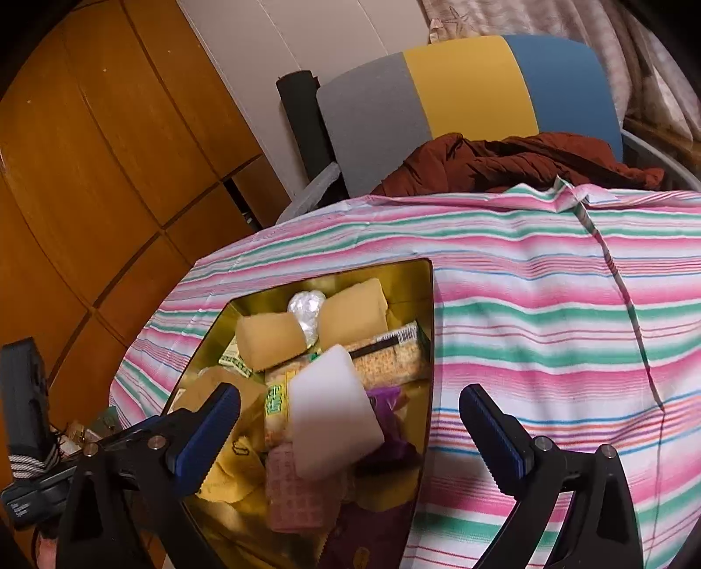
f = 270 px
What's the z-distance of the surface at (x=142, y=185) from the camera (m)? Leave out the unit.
0.670
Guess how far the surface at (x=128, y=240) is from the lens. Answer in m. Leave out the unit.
0.645
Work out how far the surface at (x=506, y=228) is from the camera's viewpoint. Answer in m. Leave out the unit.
0.293
